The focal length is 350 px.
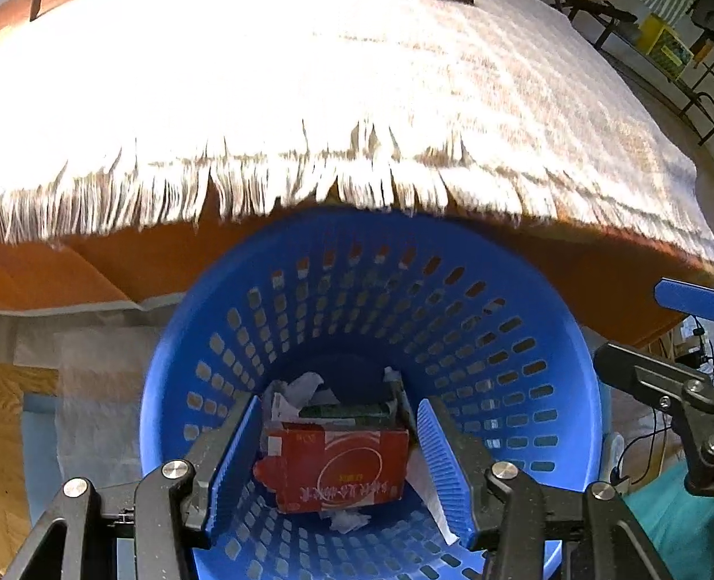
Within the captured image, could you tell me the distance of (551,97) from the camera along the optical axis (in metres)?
0.204

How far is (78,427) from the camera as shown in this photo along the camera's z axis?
312 mm

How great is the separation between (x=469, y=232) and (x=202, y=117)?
0.152 m

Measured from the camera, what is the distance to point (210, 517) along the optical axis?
0.057 meters

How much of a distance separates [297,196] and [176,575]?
11.8cm

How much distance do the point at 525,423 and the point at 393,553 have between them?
0.148 metres

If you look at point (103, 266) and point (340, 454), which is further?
point (340, 454)

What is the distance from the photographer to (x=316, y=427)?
0.978 feet

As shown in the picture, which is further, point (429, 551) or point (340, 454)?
point (340, 454)

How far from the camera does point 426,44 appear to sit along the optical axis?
187mm

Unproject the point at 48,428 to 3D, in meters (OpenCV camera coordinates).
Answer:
(-0.396, 0.172, 0.298)

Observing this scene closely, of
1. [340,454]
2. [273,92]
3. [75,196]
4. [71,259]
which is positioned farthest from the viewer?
[340,454]

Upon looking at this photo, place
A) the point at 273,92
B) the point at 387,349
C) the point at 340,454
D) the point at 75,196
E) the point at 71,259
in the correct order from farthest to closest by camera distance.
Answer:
the point at 387,349
the point at 340,454
the point at 71,259
the point at 273,92
the point at 75,196

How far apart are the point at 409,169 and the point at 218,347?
0.141m

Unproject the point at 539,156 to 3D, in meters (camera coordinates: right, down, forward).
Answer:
(0.101, -0.075, 0.167)

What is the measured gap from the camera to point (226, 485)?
6.9 centimetres

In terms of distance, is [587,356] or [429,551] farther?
[429,551]

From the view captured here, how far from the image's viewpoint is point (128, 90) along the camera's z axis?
129 mm

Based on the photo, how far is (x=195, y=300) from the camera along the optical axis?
153 mm

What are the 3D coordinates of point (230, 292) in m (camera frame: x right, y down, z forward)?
(-0.064, 0.000, 0.173)

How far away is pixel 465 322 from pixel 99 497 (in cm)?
25.8

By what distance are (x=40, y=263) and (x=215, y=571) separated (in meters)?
0.209

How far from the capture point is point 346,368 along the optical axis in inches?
14.86
